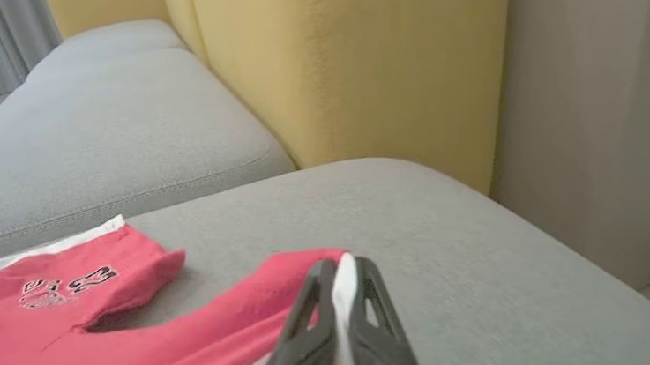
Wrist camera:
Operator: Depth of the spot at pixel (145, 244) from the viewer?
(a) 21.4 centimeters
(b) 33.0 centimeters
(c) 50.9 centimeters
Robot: b
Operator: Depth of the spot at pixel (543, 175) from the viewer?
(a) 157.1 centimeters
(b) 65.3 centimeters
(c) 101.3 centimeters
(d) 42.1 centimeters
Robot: b
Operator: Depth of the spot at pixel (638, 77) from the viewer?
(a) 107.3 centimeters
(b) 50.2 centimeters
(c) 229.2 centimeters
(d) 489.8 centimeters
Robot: b
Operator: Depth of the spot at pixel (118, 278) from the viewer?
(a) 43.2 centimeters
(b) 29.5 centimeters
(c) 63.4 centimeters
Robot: b
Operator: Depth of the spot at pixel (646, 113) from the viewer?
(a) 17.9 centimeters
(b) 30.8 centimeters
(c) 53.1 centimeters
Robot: c
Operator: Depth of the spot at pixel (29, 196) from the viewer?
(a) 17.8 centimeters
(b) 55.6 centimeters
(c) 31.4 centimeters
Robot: b
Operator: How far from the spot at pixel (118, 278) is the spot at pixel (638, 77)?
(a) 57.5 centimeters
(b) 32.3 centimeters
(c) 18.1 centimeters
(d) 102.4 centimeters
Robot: a
